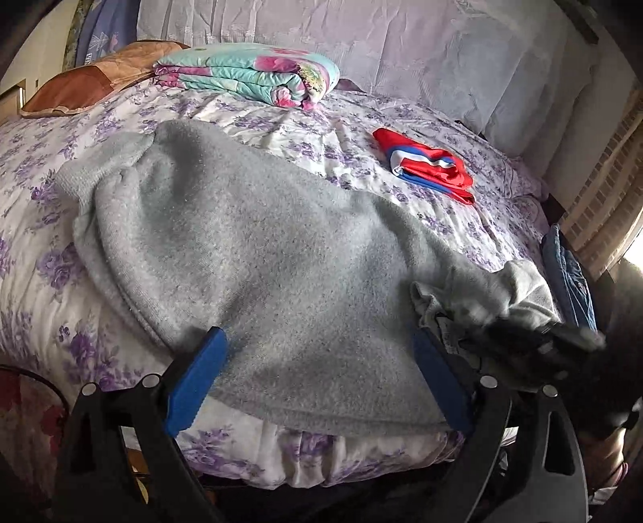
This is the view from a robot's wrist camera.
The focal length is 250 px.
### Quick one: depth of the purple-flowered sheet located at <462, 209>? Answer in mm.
421 mm

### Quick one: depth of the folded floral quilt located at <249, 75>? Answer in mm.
410 mm

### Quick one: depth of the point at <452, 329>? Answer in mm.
167 mm

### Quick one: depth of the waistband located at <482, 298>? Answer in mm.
162 mm

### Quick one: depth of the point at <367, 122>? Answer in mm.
628 mm

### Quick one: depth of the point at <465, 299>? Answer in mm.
169 mm

